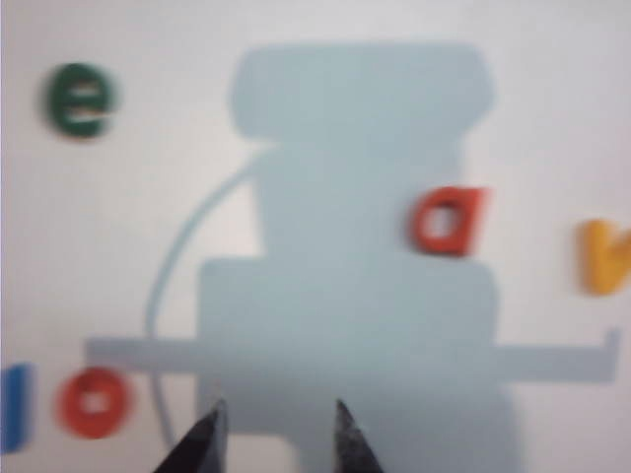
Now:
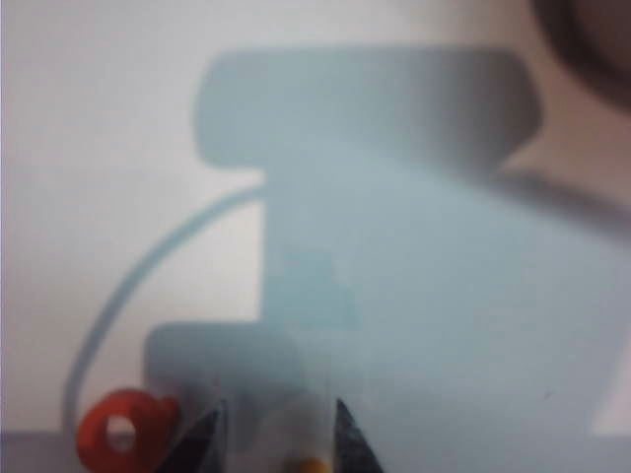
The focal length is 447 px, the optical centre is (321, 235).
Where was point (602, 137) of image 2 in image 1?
out of view
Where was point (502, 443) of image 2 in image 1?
out of view
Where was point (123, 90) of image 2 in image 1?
out of view
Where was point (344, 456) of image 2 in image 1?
on the gripper
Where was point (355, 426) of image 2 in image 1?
on the gripper
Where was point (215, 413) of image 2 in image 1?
on the gripper
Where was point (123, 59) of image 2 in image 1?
out of view
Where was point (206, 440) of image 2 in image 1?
on the gripper
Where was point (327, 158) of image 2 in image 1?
out of view
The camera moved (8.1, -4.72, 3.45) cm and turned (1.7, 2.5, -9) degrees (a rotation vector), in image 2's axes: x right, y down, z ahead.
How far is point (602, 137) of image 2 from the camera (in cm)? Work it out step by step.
In image 1: out of view, so can't triangulate
Estimated depth ≈ 10.9 cm
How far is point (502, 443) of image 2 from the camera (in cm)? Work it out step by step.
In image 1: out of view, so can't triangulate
Estimated depth ≈ 11.5 cm
